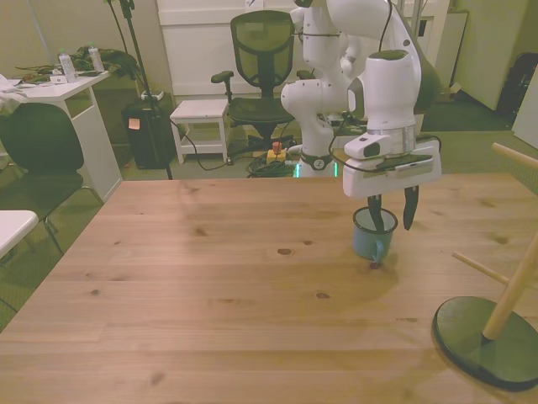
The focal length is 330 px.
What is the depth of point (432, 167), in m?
0.652
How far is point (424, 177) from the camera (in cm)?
65.5
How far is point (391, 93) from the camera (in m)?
0.572
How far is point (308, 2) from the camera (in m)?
0.847
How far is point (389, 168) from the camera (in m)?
0.637
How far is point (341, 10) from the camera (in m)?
0.719
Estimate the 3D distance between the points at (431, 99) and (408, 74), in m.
0.122
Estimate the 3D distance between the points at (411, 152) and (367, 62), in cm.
18.6
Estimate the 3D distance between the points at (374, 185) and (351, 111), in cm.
16.3
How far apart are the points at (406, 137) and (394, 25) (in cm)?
27.8
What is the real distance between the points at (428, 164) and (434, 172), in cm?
2.2
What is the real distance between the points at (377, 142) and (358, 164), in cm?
5.1
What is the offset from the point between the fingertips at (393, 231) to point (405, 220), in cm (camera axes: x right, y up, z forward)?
2.5, 2.1, 0.1
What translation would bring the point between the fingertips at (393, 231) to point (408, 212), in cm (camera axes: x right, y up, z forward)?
2.4, 3.9, -1.8
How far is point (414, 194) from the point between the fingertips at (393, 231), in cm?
8.6
